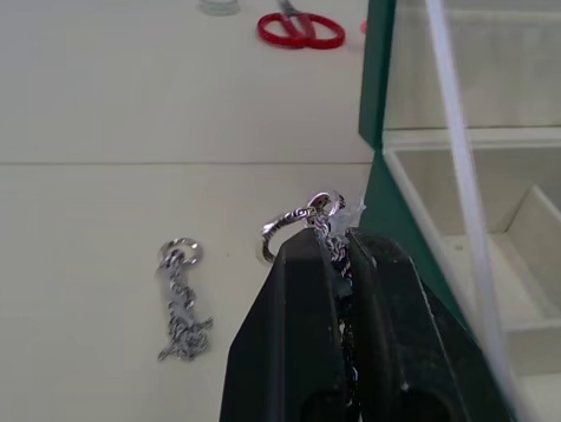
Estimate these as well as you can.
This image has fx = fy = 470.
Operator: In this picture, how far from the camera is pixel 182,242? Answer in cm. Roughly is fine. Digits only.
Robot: 24
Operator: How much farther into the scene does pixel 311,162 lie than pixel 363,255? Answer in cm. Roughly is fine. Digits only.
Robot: 22
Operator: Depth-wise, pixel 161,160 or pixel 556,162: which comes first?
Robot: pixel 556,162
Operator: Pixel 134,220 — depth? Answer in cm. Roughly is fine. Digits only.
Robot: 25
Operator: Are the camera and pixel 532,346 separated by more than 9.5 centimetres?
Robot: Yes
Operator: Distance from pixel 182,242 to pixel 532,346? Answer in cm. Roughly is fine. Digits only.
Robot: 16
